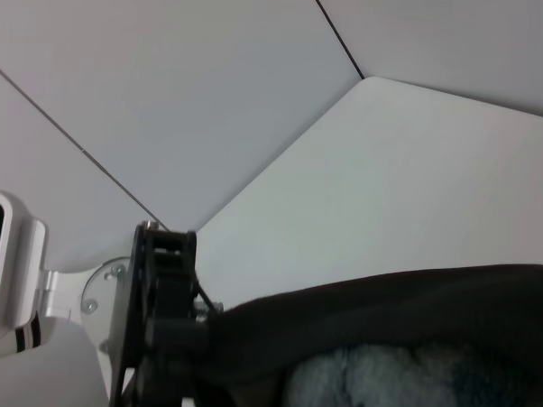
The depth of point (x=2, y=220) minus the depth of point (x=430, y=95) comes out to -45.9cm.
